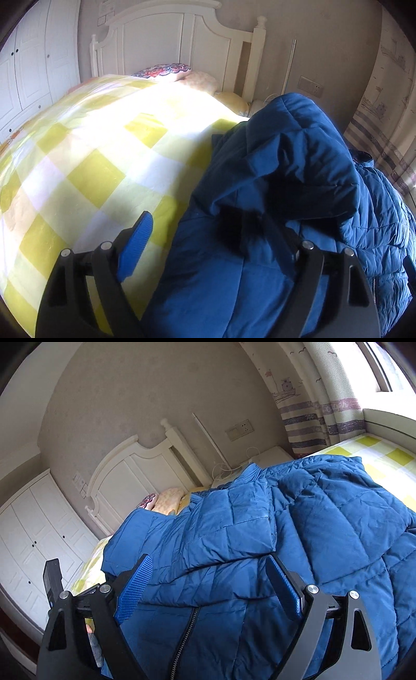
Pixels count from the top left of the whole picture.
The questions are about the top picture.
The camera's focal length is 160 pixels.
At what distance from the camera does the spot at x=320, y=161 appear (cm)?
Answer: 9.8 cm
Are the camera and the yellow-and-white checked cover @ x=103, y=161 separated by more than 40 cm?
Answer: no
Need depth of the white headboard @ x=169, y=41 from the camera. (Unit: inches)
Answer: 31.1 in
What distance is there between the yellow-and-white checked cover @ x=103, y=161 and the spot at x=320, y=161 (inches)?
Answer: 8.9 in
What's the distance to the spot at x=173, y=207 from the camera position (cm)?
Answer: 16.4 cm
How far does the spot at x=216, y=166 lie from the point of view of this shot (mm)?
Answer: 142 mm
